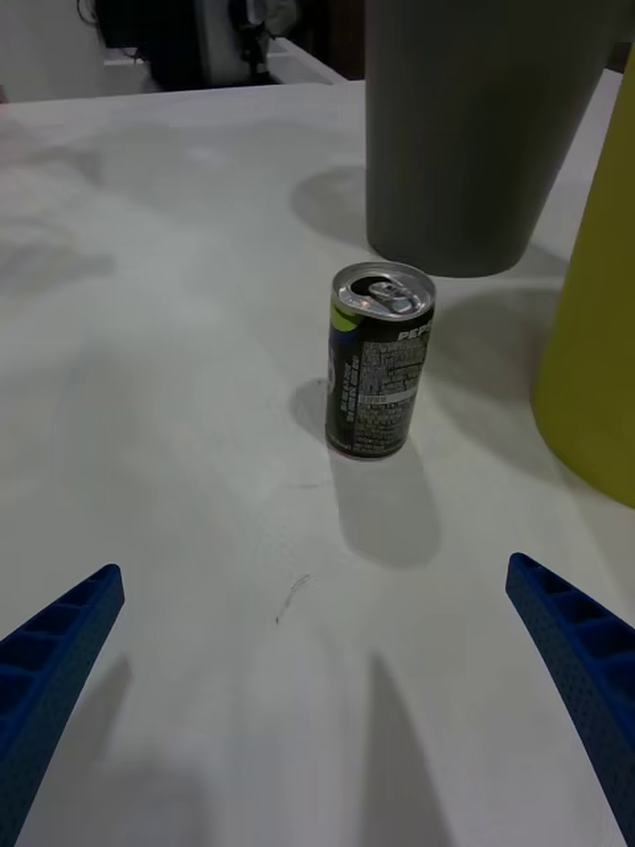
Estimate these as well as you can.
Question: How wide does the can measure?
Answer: About 4.8 centimeters.

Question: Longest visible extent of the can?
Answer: Roughly 10.9 centimeters at its longest.

